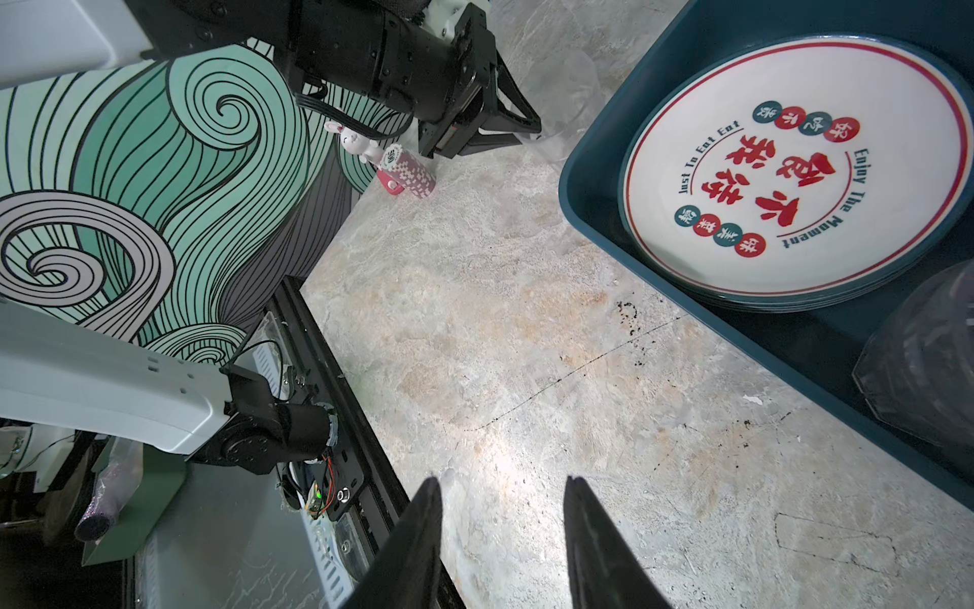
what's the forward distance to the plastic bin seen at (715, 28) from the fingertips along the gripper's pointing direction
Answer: About 296mm, forward only.
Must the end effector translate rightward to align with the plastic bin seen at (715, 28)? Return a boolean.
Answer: true
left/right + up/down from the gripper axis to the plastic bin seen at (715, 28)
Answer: The gripper should go 187mm right and 150mm up.
